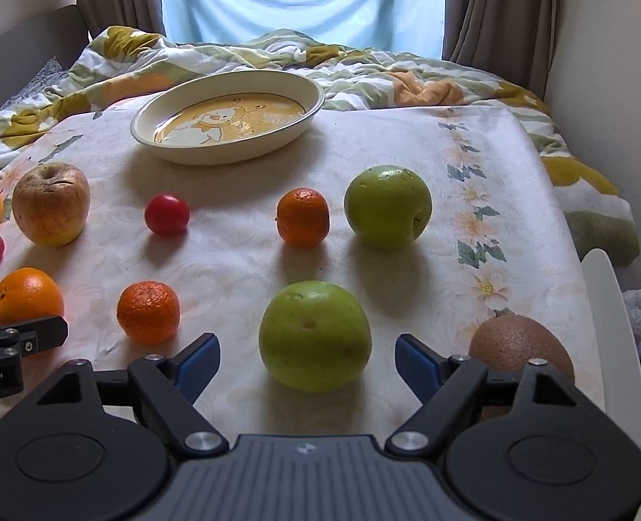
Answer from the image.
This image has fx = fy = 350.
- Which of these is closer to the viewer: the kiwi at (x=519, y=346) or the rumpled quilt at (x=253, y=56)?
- That would be the kiwi.
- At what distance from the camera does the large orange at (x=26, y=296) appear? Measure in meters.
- Its depth is about 0.146 meters.
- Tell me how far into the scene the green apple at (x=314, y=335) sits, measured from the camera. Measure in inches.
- It's 5.3 inches away.
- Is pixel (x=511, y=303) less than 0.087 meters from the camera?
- nope
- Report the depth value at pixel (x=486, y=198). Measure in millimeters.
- 258 millimeters, roughly.
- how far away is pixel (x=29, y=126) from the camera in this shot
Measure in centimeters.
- Roughly 73.6 centimeters from the viewpoint.
